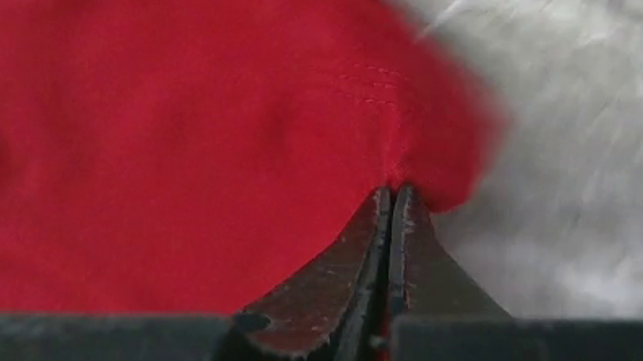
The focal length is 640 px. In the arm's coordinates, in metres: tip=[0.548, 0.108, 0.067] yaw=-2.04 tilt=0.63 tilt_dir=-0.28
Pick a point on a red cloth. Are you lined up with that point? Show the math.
Red cloth: pixel (193, 93)
Going straight down, the gripper lands at: (416, 160)
Error right in the image ≈ -0.073 m
Error up in the image ≈ 0.015 m
Image right, in the arm's axes = (cos(yaw), sin(yaw)) = (cos(-2.04), sin(-2.04)) = (-0.452, -0.892)
Image up, in the arm's axes = (-sin(yaw), cos(yaw)) = (0.892, -0.452)
Move = error right · image right + error up · image up = -0.073 · (-0.452, -0.892) + 0.015 · (0.892, -0.452) = (0.046, 0.058) m
New position = tip + move = (0.548, 0.108) + (0.046, 0.058) = (0.594, 0.166) m
Distance to move = √(0.046² + 0.058²) = 0.074 m
Lined up (within 0.02 m)? 0.074 ≥ 0.02, so no
